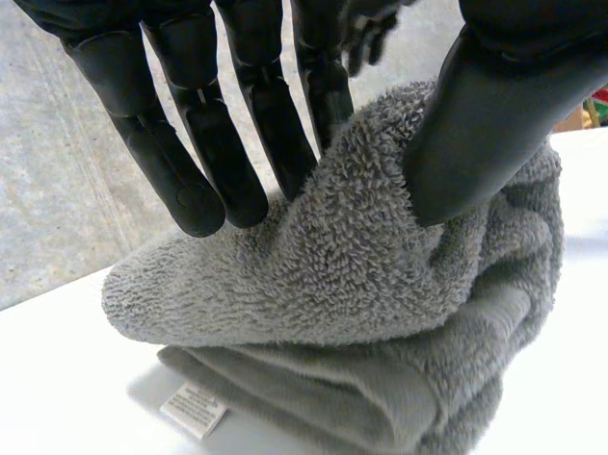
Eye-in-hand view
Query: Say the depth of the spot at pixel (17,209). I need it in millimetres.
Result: 554 millimetres
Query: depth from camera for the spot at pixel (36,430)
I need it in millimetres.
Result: 257 millimetres
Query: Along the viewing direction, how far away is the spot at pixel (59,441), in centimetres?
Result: 24.4 centimetres
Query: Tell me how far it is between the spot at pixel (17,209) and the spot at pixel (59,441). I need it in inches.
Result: 17.3 inches
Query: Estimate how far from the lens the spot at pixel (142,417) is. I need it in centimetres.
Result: 25.3 centimetres
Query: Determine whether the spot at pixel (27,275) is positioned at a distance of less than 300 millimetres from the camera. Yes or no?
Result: No
